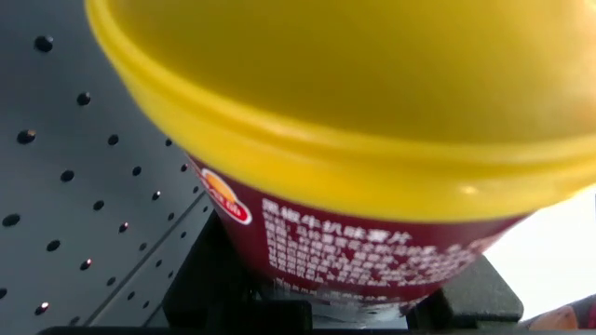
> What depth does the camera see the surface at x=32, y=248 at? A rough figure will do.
13 centimeters
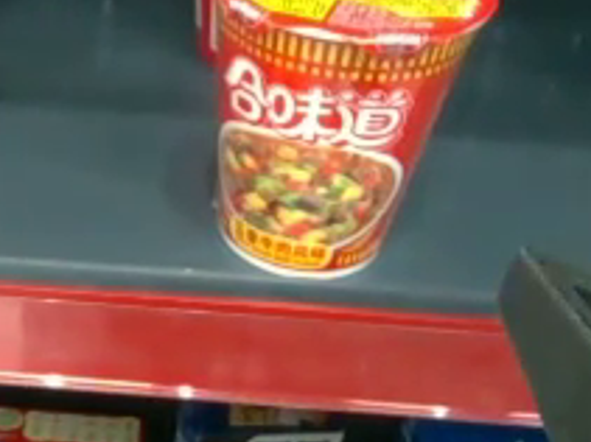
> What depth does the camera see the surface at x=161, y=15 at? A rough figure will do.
53 centimeters
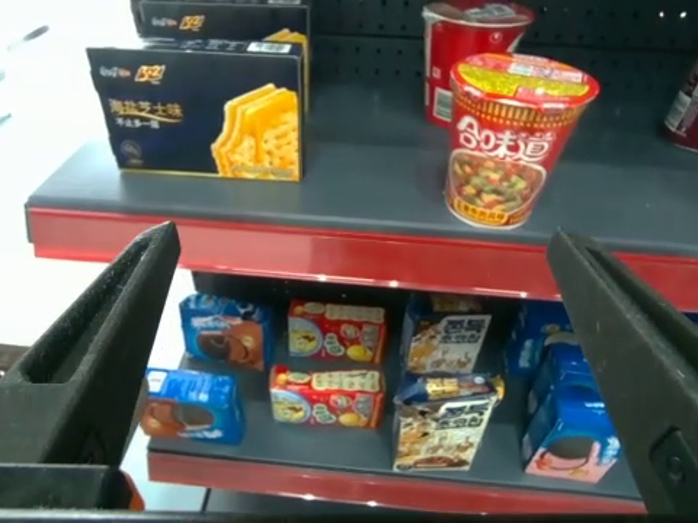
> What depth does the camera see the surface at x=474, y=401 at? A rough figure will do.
53 centimeters
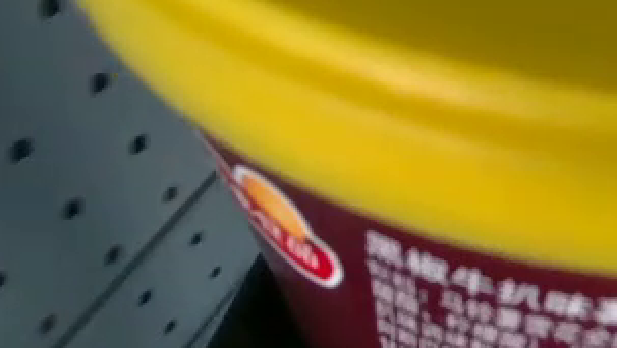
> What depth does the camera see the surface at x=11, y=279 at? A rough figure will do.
18 centimeters
